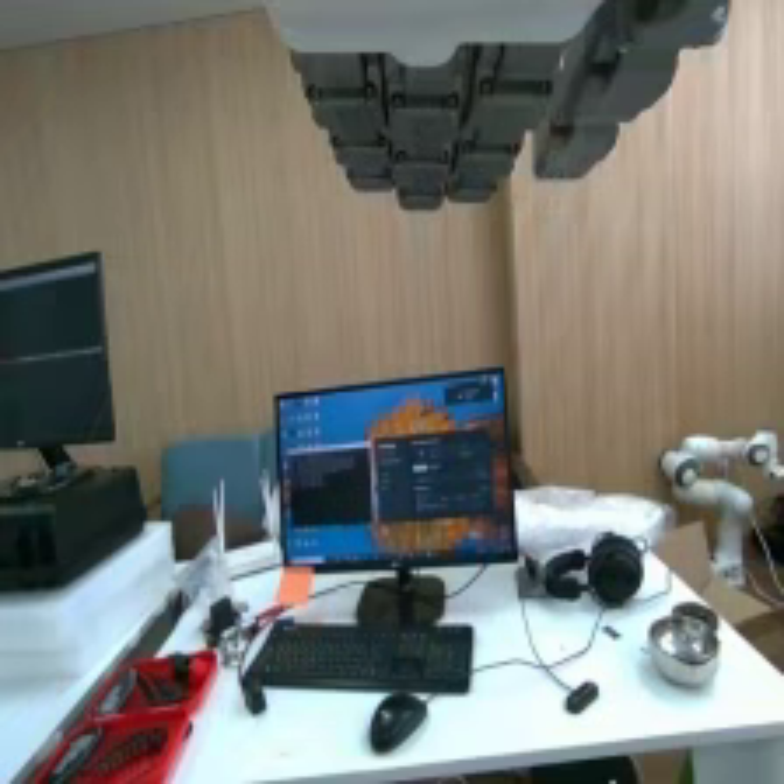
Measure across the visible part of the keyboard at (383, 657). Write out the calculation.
True size: about 42.8 cm
Edge pixels: (261, 653), (471, 661)
Size in the image = sqrt((471 - 261)^2 + (661 - 653)^2) = 210 px
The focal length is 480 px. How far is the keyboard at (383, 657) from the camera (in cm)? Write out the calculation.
Distance from the camera = focal length * true size / size in the image = 480 * 42.8 / 210 = 97.8 cm
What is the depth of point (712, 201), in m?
2.510
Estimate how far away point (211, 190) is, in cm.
275.1
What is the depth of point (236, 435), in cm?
255.8
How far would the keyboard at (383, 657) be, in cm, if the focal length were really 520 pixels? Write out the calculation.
Distance from the camera = focal length * true size / size in the image = 520 * 42.8 / 210 = 106.0 cm
